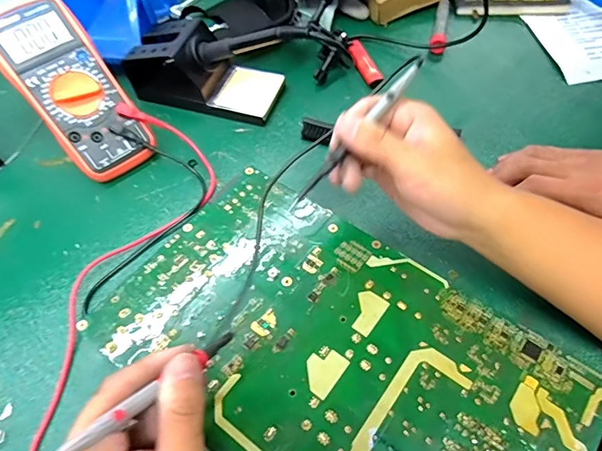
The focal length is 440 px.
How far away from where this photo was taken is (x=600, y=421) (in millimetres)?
274

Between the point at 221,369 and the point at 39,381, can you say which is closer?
the point at 221,369

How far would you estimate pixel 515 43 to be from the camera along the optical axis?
1.766ft

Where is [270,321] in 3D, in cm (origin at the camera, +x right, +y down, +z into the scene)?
(-2.2, 7.3, 33.2)

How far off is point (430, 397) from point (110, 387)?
199mm

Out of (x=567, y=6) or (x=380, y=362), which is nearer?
(x=380, y=362)

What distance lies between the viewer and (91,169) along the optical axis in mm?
448

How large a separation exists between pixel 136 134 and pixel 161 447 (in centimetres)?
31.8

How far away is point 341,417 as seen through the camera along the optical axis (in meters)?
0.292

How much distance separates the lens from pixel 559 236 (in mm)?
296

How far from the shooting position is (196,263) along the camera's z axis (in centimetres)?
36.5

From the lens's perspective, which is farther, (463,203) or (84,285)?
(84,285)

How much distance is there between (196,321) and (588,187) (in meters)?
0.345

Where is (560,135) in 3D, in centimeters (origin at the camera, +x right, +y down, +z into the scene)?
(28.5, -9.8, 46.4)

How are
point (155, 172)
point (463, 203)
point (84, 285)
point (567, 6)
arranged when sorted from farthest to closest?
point (567, 6) > point (155, 172) > point (84, 285) > point (463, 203)

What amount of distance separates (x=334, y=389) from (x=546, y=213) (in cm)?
19.4

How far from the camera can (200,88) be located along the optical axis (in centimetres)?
48.1

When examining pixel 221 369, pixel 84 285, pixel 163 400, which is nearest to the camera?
pixel 163 400

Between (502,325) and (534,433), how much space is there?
74mm

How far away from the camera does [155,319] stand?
0.342m

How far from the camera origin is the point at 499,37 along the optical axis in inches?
21.30

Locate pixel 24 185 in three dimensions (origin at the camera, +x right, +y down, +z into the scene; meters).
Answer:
(-0.282, -0.040, 0.475)

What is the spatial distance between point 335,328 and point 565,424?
16.6 cm
